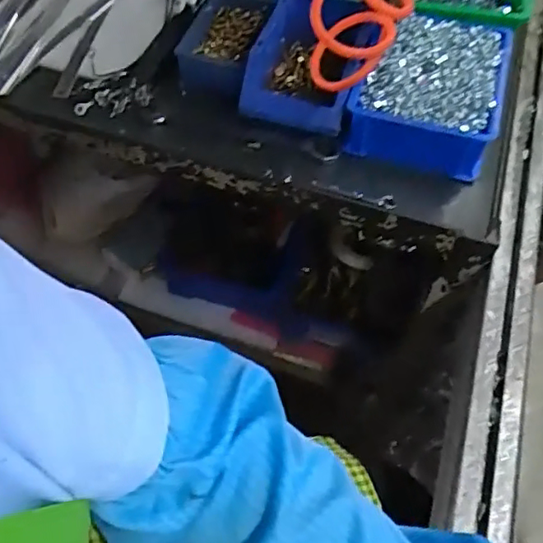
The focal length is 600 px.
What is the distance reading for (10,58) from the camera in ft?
2.32

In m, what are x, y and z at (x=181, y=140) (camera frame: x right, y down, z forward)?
(-0.103, -0.150, 0.669)

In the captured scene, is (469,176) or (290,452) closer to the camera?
(290,452)

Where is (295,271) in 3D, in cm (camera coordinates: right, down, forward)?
(4.2, -0.2, 107.0)

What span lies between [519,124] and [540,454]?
38.6 centimetres

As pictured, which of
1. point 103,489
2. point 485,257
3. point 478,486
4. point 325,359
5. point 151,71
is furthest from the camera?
point 325,359

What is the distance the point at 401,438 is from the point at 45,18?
89.5 cm

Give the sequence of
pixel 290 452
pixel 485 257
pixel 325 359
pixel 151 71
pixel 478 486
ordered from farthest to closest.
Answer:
pixel 325 359, pixel 151 71, pixel 485 257, pixel 478 486, pixel 290 452

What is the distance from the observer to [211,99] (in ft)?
2.28

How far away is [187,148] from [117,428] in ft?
1.46

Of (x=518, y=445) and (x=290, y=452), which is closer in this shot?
(x=290, y=452)

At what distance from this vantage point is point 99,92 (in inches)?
26.86

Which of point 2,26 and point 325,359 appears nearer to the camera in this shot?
point 2,26

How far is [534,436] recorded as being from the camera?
1.641 feet

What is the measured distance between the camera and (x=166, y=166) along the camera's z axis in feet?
2.14

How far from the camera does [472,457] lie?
1.583ft

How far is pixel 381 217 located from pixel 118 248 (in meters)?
0.56

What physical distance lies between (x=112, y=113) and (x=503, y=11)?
1.563 ft

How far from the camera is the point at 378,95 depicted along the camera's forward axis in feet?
2.00

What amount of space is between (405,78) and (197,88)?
0.24 meters

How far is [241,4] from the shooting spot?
0.76 metres

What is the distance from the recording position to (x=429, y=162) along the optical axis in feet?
2.06

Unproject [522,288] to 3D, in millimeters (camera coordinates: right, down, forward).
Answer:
(231, 15, 575)
